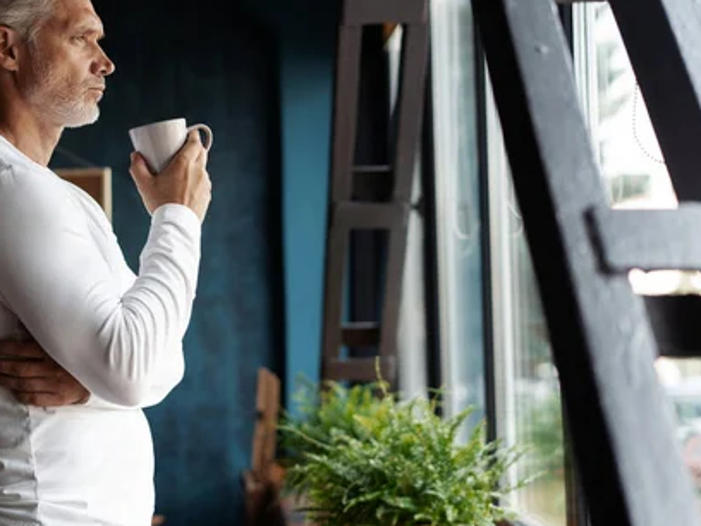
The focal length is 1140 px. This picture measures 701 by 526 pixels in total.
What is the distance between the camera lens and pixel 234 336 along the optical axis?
205 inches

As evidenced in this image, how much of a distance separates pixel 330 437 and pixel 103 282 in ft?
7.43

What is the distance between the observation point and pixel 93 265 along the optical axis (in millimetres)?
1115

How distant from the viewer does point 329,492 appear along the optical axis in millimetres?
2448

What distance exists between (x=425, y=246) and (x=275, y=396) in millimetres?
848

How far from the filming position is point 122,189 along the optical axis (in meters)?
5.14

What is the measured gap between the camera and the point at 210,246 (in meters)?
5.21

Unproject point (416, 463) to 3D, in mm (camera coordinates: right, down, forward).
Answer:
(137, 418, 2407)

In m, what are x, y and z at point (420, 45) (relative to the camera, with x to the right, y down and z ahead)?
(0.20, -0.62, 3.27)

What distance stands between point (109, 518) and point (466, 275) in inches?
97.4

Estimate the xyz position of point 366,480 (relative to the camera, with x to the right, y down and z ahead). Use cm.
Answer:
(3, 45, 239)

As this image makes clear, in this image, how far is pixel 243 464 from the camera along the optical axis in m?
5.23

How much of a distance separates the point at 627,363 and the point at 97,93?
2.79 feet

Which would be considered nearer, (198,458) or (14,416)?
(14,416)

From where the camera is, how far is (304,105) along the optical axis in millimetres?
5112

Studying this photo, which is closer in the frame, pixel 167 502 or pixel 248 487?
pixel 248 487

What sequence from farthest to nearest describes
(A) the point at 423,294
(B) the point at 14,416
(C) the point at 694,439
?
(A) the point at 423,294
(C) the point at 694,439
(B) the point at 14,416

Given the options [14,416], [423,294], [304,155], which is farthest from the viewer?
[304,155]

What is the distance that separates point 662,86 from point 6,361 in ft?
2.32

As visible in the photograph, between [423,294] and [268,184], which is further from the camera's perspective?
[268,184]

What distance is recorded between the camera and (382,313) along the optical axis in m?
3.75

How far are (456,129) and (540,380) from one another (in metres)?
1.20

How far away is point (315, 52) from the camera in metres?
5.09
